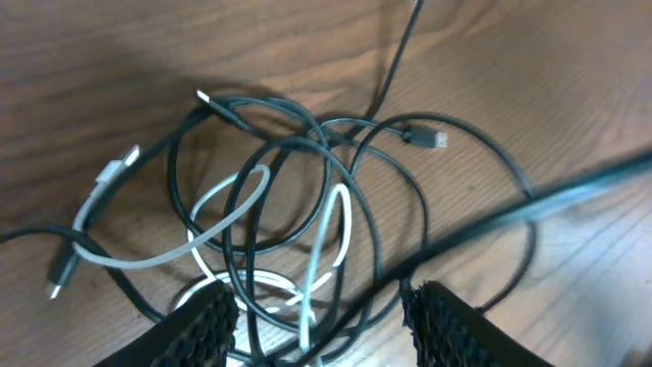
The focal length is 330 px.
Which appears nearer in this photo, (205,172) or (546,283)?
(205,172)

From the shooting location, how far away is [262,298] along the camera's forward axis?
20.0cm

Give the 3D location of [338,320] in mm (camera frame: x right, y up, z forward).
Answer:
(7, -89, 216)

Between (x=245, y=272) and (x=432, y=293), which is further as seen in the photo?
(x=245, y=272)

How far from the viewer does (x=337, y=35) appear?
251 mm

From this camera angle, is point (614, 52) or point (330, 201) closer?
point (330, 201)

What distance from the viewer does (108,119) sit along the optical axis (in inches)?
7.24

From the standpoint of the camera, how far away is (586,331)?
0.303 metres

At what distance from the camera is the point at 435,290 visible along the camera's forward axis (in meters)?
0.086

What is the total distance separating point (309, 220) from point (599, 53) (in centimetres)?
41.1

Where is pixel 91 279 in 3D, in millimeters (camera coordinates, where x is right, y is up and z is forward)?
(-123, -49, 169)

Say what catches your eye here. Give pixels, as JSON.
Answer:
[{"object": "white cable", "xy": [345, 215]}]

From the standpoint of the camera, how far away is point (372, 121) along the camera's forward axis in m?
0.247

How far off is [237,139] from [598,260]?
362 millimetres

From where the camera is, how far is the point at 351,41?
0.835 ft

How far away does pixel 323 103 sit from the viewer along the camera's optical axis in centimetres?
23.7

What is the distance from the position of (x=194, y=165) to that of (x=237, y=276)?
0.231 ft

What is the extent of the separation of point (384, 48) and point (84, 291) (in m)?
0.256
